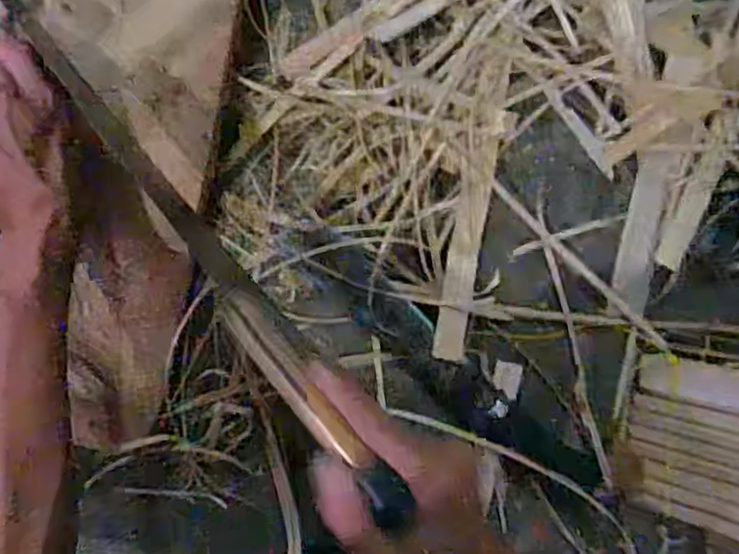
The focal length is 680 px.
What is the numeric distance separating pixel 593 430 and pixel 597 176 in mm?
200

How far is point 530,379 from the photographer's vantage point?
540mm

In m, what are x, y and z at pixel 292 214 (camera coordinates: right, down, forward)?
(-0.057, -0.046, 0.502)

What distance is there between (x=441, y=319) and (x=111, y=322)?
238mm

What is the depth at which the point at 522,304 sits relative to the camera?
1.752ft

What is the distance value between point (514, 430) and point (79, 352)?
32.6 centimetres

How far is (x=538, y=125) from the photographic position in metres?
0.514

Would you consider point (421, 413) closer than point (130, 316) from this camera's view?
No

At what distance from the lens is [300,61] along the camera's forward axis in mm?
485

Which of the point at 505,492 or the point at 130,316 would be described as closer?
the point at 130,316

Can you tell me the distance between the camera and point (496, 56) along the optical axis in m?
0.498

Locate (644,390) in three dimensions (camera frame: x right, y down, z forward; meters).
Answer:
(0.219, 0.091, 0.545)

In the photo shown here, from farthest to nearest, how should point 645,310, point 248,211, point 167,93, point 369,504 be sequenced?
point 645,310 → point 248,211 → point 167,93 → point 369,504

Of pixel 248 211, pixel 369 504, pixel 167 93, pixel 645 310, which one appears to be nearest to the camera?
pixel 369 504

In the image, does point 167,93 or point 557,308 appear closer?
point 167,93

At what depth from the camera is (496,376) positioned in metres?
0.536

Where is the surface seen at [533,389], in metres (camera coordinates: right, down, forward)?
(0.130, 0.089, 0.540)

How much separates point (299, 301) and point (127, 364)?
0.426 feet

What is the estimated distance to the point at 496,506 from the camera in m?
0.542

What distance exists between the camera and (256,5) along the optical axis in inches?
18.02

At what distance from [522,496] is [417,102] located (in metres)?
0.320

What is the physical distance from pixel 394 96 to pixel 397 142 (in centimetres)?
3.2

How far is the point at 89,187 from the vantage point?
45.2cm
